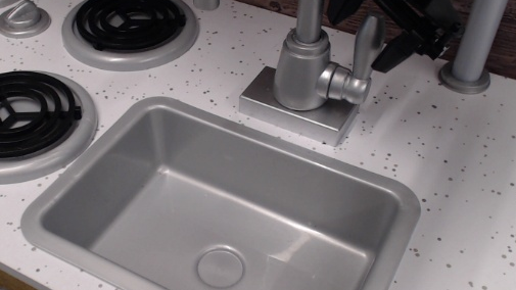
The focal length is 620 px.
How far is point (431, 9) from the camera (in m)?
0.410
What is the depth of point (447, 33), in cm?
40.7
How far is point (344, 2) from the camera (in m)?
0.457
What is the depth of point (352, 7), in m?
0.480
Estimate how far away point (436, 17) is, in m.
0.408
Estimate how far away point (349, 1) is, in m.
0.464
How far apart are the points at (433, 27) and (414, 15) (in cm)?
1.8
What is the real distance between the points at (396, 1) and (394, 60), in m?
0.041
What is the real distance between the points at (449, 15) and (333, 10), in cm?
8.8
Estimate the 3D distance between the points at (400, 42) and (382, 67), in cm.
3.1
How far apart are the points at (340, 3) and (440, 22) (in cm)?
7.8
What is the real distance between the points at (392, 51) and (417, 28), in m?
0.026
